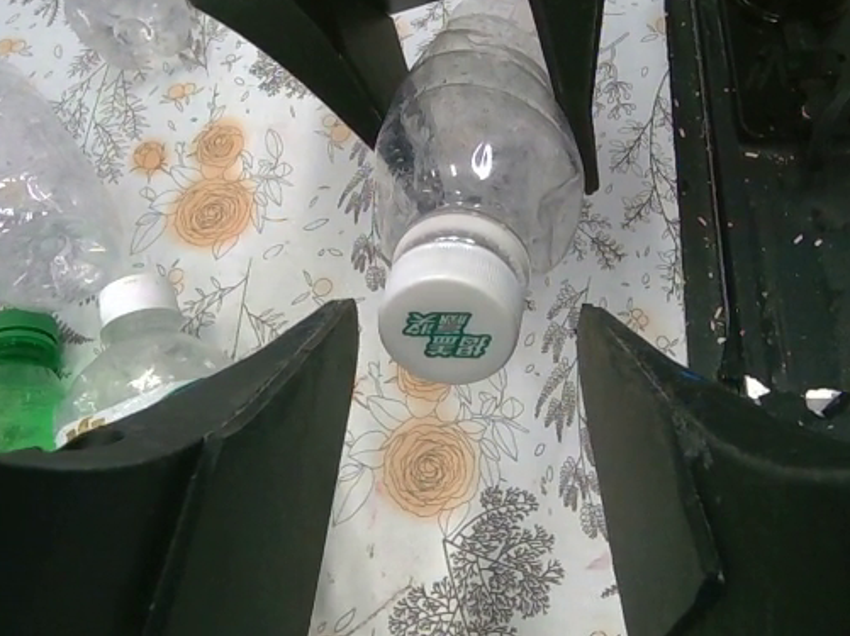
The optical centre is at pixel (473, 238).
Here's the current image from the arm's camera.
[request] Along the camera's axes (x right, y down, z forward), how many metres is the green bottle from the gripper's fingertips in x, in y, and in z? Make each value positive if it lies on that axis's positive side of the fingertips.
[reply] (-0.181, 0.049, 0.105)
